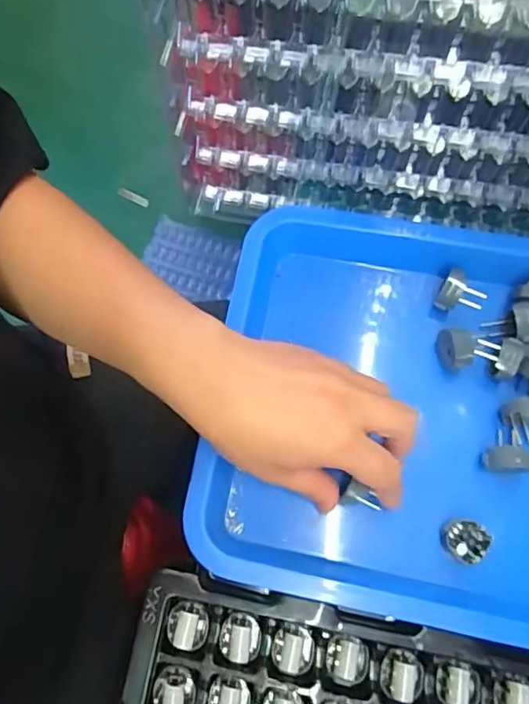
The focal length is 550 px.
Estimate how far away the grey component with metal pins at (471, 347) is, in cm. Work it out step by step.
Opposite edges: (434, 349), (500, 349)
Physical span ≈ 4.5 cm
Apparent span = 500 - 434 = 66 px
Depth = focal length · physical span / apparent span = 550 · 4.5 / 66 = 37.5 cm
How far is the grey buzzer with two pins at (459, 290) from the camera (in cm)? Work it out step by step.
Opposite edges: (434, 296), (487, 296)
Physical span ≈ 3.7 cm
Apparent span = 487 - 434 = 53 px
Depth = focal length · physical span / apparent span = 550 · 3.7 / 53 = 38.4 cm
